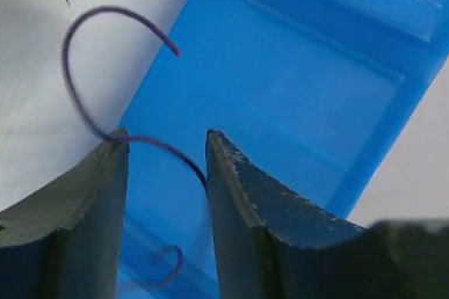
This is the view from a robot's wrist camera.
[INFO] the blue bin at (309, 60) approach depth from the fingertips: 5.2 centimeters
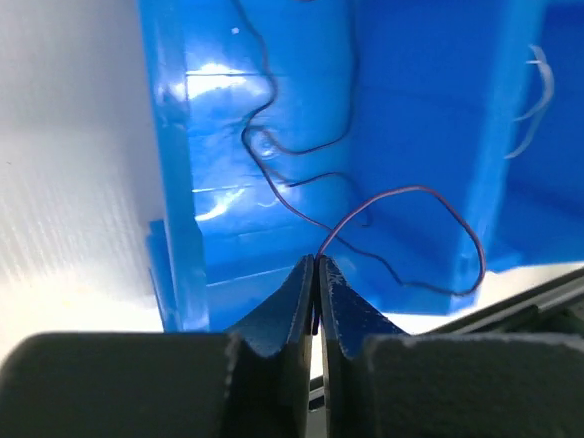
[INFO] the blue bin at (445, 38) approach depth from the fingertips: 10.7 centimeters
